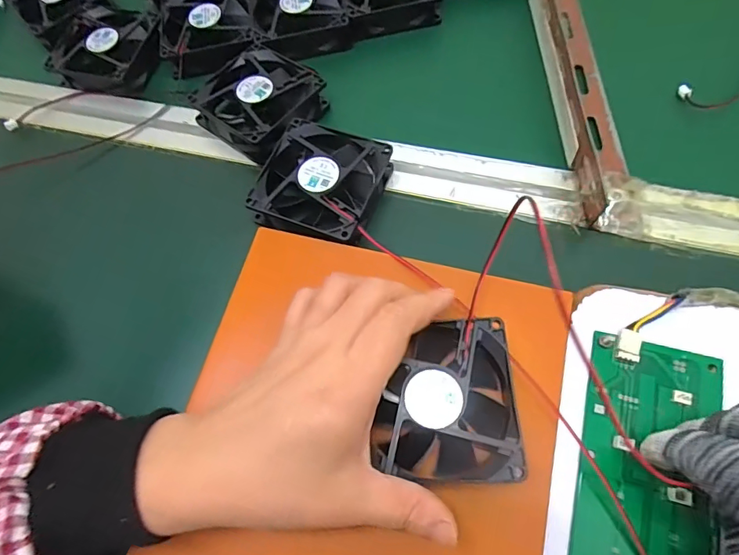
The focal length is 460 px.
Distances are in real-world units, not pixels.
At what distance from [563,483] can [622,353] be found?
77 mm

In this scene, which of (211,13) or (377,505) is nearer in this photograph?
(377,505)

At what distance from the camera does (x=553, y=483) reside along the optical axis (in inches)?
9.62

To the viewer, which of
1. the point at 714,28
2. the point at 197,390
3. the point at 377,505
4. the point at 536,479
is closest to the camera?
the point at 377,505

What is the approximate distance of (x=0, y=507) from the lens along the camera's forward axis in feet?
0.635

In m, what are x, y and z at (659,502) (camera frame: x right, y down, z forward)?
(0.142, 0.111, 0.233)

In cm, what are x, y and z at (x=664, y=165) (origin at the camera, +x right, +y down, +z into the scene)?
(32.1, -12.2, 51.9)

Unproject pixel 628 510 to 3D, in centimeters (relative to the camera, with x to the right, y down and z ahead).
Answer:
(12.8, 11.6, 23.5)

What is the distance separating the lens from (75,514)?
199mm

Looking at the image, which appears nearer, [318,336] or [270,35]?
[318,336]

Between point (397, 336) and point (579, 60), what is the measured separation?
289mm

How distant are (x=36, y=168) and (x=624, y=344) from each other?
431 mm

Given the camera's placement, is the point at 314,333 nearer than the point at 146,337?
Yes

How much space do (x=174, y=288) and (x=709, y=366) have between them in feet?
1.563

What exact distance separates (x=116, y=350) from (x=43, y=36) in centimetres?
30.0

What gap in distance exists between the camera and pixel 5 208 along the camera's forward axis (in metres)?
0.347

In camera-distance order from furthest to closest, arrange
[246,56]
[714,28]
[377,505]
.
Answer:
[714,28] → [246,56] → [377,505]

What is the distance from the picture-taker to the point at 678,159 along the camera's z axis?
20.08 inches

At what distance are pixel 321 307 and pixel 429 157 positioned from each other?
0.165m

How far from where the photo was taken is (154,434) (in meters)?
0.213

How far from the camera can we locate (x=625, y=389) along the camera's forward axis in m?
0.256

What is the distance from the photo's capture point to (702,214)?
0.311m

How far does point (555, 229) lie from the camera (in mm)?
320
